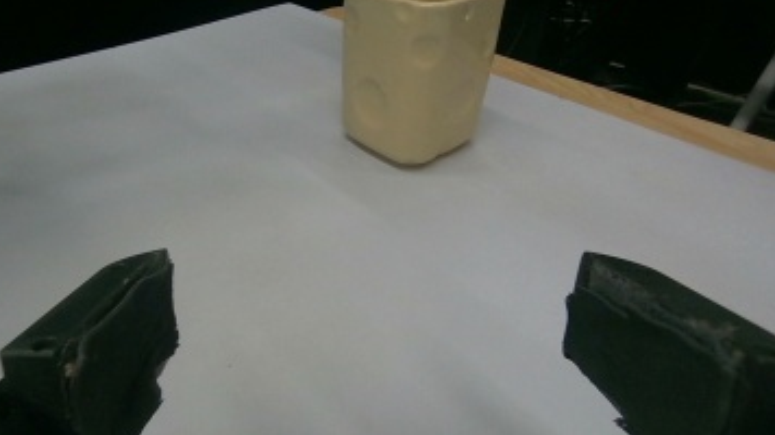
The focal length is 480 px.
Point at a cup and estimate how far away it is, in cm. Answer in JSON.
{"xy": [419, 31], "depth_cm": 26.5}
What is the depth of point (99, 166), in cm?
34.5
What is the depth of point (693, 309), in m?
0.069
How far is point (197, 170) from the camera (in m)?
0.337
